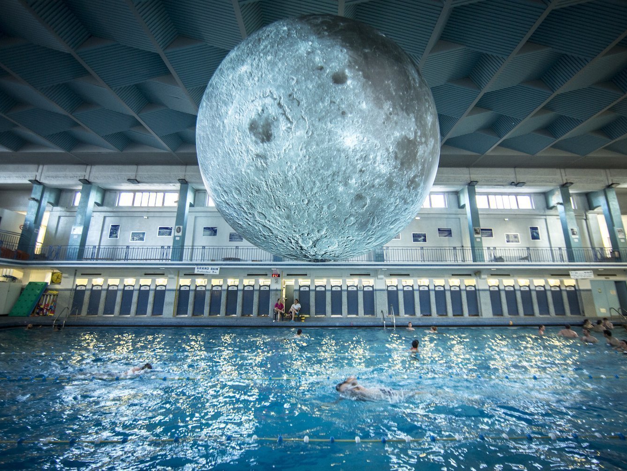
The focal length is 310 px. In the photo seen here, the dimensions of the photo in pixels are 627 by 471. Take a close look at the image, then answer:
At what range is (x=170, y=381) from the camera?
22.8 feet

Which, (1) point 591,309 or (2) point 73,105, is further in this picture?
(1) point 591,309

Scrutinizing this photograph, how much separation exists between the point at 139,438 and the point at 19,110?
18.5 m

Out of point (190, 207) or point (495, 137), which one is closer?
point (495, 137)

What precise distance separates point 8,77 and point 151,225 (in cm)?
1051

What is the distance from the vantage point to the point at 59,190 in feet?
73.9

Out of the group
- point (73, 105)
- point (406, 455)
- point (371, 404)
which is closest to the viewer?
point (406, 455)

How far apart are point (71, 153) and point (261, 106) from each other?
924 inches

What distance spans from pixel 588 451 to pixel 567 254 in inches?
825

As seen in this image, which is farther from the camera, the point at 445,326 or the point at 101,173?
the point at 101,173

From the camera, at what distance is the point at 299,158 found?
3.66ft

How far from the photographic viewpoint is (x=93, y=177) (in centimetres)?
2101

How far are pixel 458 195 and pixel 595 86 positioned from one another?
9.85 metres

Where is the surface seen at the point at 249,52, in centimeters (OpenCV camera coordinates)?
(-27, -77, 129)

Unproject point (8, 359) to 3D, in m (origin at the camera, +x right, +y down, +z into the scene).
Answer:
(-8.57, 3.49, 8.89)

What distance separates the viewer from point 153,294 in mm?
19384

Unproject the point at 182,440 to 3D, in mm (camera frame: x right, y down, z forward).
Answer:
(-1793, 2810, 4277)

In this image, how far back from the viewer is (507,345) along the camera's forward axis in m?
11.1

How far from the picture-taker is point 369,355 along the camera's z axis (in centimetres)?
971

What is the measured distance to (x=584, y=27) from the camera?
33.9 ft

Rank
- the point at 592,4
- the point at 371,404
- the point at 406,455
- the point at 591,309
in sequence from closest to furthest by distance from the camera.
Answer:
the point at 406,455
the point at 371,404
the point at 592,4
the point at 591,309

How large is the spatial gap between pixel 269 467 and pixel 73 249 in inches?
874

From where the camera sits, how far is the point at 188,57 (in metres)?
12.2
